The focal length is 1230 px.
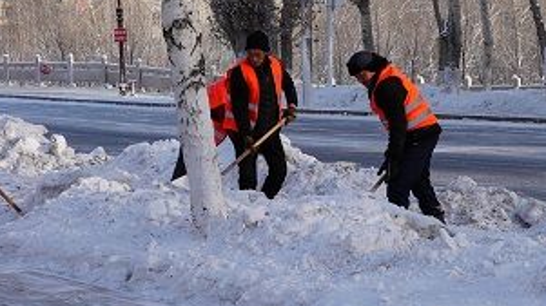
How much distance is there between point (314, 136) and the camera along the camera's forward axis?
908 inches

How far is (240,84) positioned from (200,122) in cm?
215

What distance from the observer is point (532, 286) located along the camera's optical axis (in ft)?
21.7

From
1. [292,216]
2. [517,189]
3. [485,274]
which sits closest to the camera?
[485,274]

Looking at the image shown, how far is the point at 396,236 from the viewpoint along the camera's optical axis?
791 cm

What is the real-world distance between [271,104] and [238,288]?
377 centimetres

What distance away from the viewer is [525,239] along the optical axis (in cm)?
796

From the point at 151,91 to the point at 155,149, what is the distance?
34.9 metres

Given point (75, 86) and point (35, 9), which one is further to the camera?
point (35, 9)

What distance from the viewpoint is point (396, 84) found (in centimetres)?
953

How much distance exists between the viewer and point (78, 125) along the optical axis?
92.7 ft

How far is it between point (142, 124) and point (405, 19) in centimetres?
5189

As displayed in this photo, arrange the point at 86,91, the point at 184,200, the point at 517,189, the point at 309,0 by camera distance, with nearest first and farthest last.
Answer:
the point at 184,200
the point at 517,189
the point at 309,0
the point at 86,91

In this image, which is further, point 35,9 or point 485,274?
point 35,9

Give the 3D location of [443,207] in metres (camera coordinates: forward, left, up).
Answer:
(11.24, -1.56, -0.50)

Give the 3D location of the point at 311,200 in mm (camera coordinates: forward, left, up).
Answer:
(9029, -279, -343)

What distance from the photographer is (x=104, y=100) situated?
4133 cm

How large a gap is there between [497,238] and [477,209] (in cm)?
285

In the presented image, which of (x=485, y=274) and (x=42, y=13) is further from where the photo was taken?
(x=42, y=13)

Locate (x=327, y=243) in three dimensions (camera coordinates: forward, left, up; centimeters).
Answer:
(792, -35, -58)

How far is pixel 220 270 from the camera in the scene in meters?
7.97

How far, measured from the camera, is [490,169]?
16.2 m

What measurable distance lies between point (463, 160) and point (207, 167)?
360 inches
